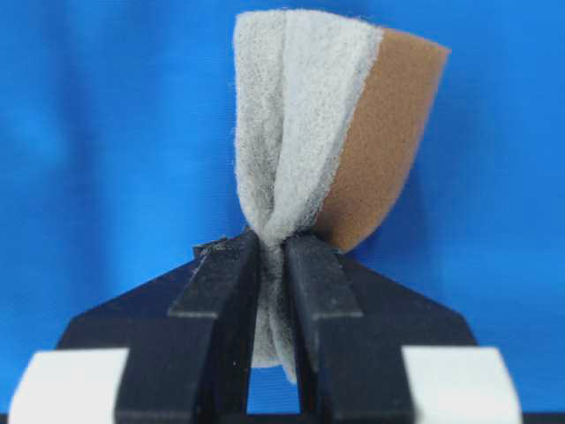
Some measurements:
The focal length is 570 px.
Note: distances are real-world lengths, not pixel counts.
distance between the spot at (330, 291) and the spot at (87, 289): 115 millimeters
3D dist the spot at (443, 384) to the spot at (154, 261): 129 millimeters
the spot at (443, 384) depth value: 69 millimeters
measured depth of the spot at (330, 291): 95 millimeters
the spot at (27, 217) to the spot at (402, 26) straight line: 136 millimeters
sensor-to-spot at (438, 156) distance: 169 millimeters
